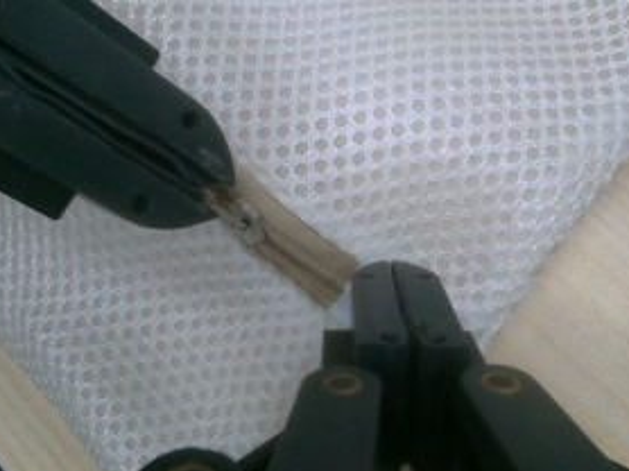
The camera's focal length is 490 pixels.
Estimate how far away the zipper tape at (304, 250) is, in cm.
10.7
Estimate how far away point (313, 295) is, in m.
0.109
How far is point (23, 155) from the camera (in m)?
0.065
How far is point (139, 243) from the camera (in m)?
0.115
